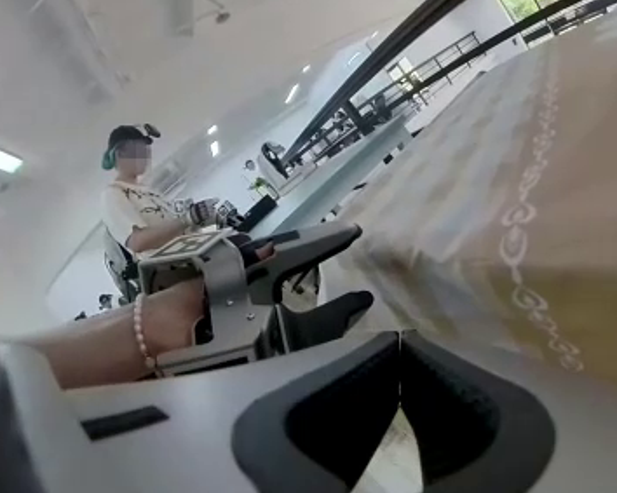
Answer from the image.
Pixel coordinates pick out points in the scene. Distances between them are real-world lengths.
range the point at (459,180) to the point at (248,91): 472.3 centimeters
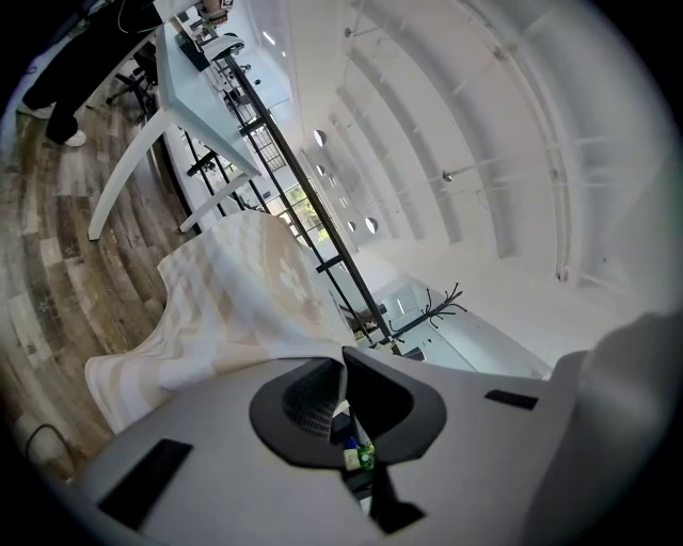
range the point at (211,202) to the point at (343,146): 578.7 centimeters
